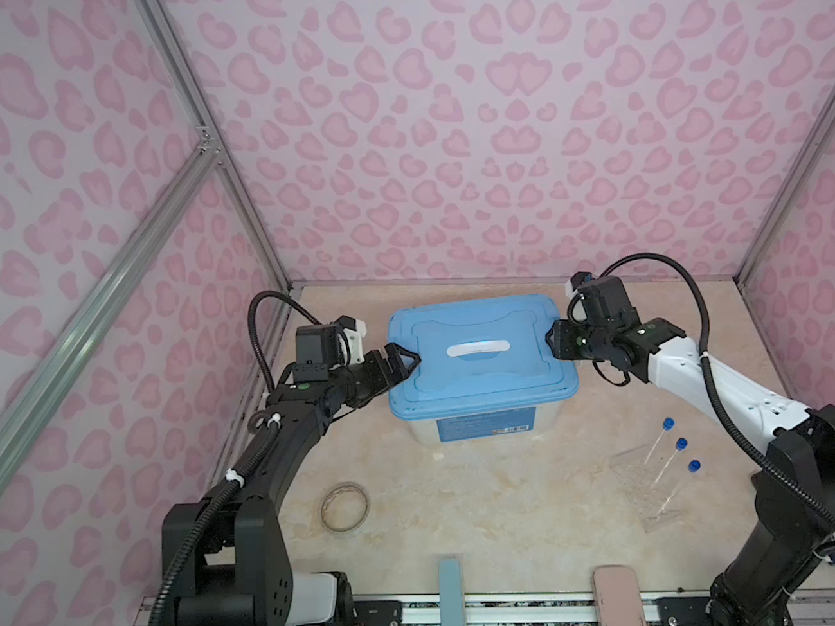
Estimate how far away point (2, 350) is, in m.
0.56
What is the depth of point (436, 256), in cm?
120.1
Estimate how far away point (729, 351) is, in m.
1.10
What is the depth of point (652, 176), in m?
1.04
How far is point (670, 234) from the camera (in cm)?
116.7
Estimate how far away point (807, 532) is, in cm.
46.6
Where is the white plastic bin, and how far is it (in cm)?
(535, 419), 91.1 cm
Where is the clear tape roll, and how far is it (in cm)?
(345, 483), 89.3 cm
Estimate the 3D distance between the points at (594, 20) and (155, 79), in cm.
75.3
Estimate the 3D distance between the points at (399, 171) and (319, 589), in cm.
78.5
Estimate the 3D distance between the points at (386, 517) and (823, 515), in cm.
66.5
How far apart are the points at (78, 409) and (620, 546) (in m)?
0.86
